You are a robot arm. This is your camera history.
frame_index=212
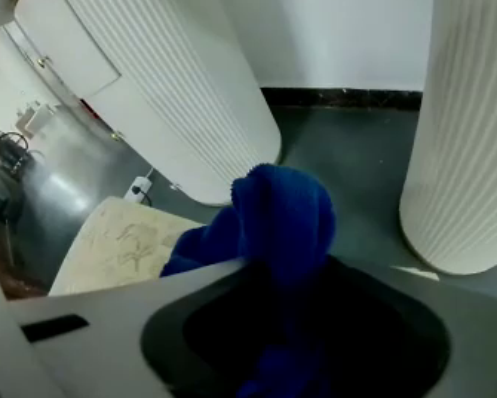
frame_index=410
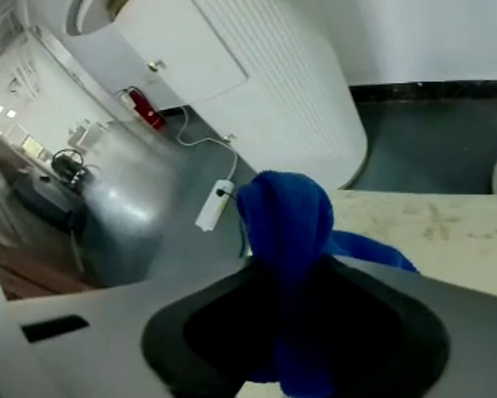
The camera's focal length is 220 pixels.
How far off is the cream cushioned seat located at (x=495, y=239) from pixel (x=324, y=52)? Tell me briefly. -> I get 18.1 inches.
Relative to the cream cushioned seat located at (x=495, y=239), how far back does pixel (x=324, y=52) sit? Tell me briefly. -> Approximately 11.2 inches.
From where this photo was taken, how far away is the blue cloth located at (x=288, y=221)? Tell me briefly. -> The depth is 3.9 inches.
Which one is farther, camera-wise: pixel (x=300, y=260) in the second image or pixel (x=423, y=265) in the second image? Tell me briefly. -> It's pixel (x=423, y=265) in the second image.
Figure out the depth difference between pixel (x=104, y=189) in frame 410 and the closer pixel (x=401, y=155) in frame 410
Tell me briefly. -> Pixel (x=104, y=189) in frame 410 sits 57.7 inches further back.
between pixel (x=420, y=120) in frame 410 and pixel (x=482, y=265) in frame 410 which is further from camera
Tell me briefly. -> Probably pixel (x=420, y=120) in frame 410.
